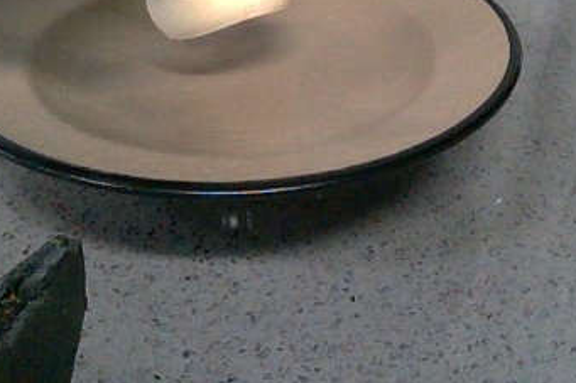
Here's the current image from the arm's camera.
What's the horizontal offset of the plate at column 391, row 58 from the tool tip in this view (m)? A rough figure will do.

Right by 0.04 meters.

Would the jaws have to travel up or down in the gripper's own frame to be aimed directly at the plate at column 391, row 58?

Down.

